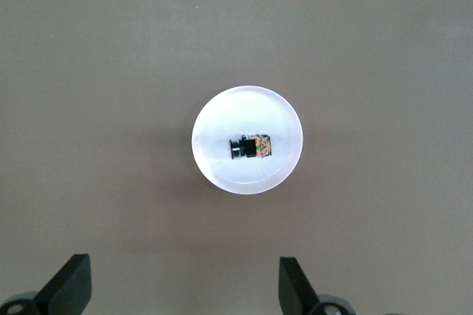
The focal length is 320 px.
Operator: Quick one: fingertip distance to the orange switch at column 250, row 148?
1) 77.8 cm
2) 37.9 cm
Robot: 2) 37.9 cm
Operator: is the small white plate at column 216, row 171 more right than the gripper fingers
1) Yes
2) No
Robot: 1) Yes
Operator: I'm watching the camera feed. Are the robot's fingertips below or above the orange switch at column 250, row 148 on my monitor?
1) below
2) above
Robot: 1) below
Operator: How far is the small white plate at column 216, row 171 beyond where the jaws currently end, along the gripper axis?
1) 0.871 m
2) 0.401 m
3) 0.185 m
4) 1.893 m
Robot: 2) 0.401 m
